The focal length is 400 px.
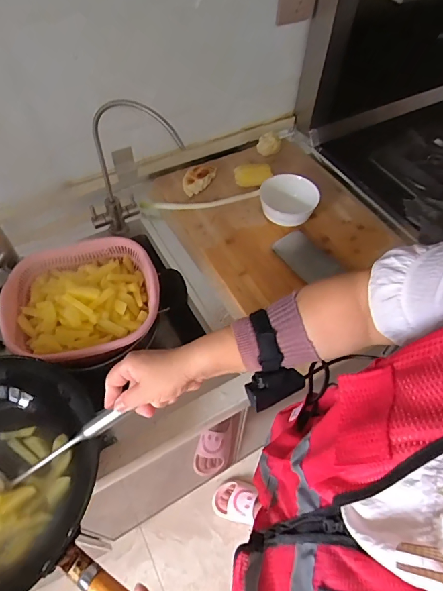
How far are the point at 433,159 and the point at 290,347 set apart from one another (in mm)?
755

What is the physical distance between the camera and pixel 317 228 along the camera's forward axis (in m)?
0.827

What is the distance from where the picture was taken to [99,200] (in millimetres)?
906

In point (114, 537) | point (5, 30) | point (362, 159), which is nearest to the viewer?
point (5, 30)

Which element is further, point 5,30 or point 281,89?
point 281,89

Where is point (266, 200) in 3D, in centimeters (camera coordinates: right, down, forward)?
(9.4, -19.8, 81.5)

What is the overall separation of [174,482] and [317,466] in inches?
39.13

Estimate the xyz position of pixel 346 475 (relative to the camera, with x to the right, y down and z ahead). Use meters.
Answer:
(0.099, 0.143, 0.322)

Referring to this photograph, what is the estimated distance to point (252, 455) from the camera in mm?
1272

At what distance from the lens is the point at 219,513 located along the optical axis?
3.960 ft

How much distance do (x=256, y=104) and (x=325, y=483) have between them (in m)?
0.925

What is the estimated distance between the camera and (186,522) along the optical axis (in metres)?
1.198

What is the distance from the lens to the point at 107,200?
78.3 cm

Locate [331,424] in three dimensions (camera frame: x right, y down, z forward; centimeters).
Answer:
(10.0, 11.7, 36.6)

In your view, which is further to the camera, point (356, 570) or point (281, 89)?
point (281, 89)

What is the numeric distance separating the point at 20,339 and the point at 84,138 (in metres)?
0.419

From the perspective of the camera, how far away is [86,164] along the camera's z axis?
845 millimetres

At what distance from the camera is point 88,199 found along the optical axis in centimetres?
89.7

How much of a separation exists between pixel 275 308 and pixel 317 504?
0.657ft

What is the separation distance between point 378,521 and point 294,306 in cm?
22.5

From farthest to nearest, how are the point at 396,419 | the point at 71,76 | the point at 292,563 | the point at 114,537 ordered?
the point at 114,537
the point at 71,76
the point at 292,563
the point at 396,419

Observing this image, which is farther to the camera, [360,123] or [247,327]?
[360,123]

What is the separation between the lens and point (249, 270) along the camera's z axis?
0.774m
